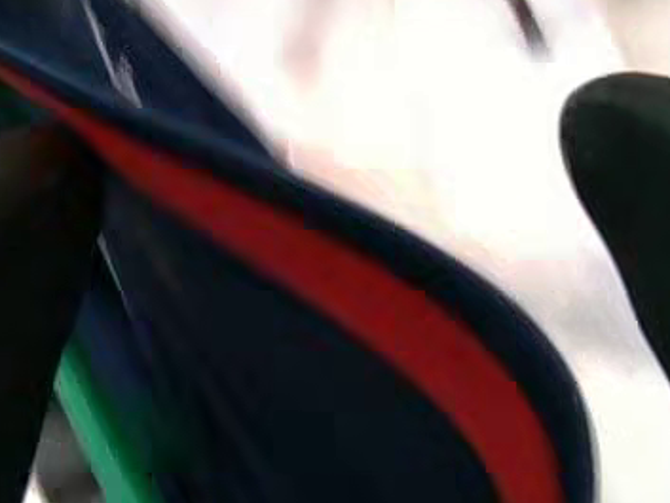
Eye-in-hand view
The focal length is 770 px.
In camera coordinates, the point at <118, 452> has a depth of 4.9 in.
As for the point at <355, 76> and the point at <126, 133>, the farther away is the point at <355, 76>.
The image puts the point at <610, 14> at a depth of 34.3 in.
